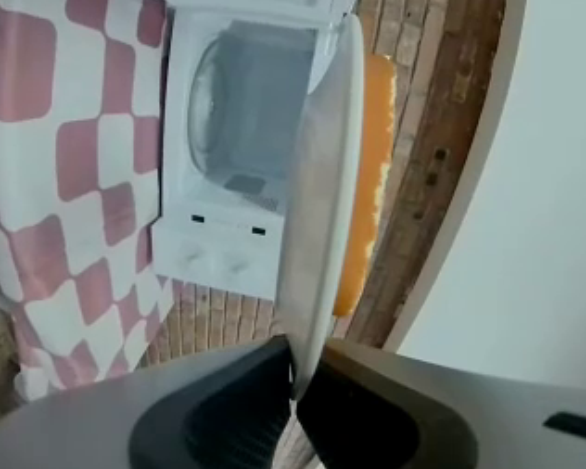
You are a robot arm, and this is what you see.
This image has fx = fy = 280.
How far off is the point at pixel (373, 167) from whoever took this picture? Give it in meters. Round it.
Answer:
About 0.09 m.
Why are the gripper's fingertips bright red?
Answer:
They're black, not red.
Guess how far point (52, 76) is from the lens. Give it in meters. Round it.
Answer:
About 0.18 m.
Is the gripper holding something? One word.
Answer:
Yes
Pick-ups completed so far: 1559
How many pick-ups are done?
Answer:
1559 pick-ups have been completed so far.
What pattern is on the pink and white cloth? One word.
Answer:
Checkered
